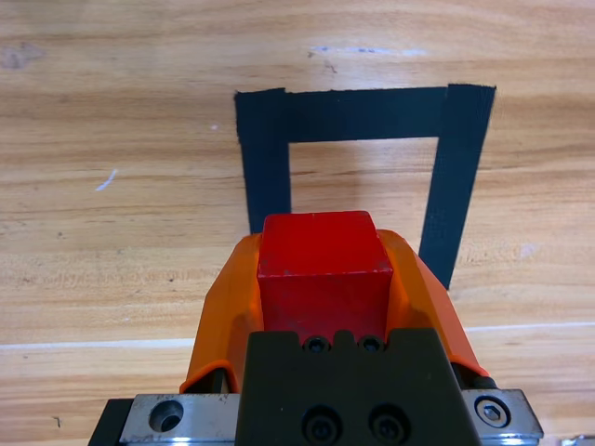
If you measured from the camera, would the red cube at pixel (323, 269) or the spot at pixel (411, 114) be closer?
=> the red cube at pixel (323, 269)
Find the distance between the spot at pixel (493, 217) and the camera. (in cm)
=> 17.1 centimeters
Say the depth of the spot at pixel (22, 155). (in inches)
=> 5.9 inches
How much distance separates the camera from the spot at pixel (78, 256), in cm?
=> 17.6 centimeters
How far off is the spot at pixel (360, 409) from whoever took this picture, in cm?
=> 6.4 centimeters
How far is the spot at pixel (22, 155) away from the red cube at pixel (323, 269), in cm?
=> 13.5 centimeters
